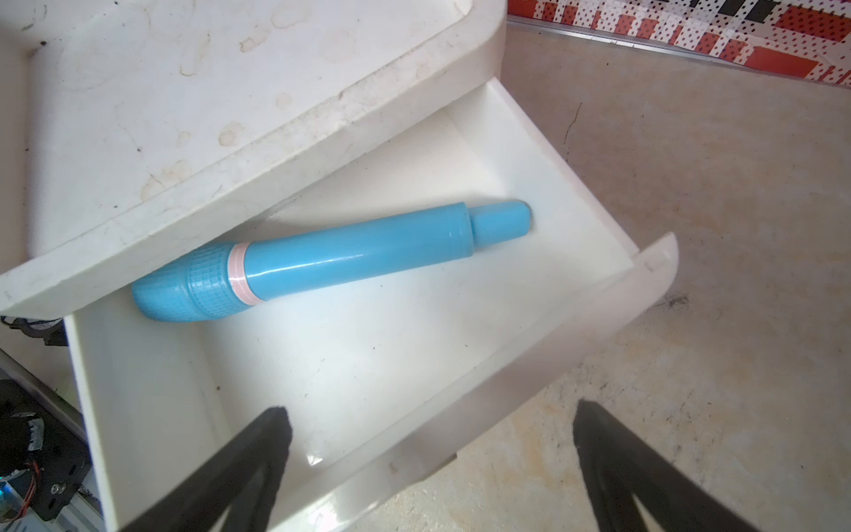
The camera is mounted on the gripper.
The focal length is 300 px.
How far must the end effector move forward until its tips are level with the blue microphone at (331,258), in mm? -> 92mm
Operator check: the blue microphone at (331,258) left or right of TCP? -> Left
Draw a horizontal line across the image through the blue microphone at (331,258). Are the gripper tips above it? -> No
